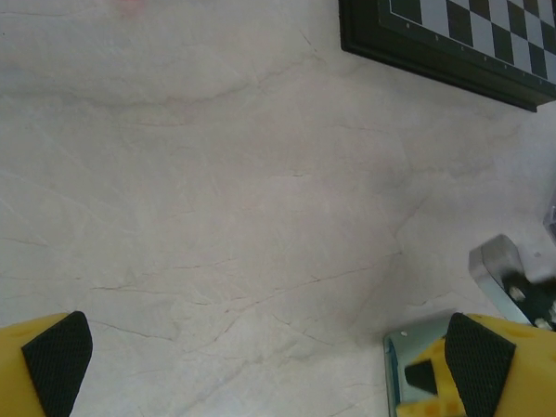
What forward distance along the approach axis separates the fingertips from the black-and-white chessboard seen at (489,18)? approx. 35.7 cm
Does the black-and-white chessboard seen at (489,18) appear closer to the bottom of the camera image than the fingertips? no
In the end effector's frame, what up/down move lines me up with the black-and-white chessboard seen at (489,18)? 7.3 cm up
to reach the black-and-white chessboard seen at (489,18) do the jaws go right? yes
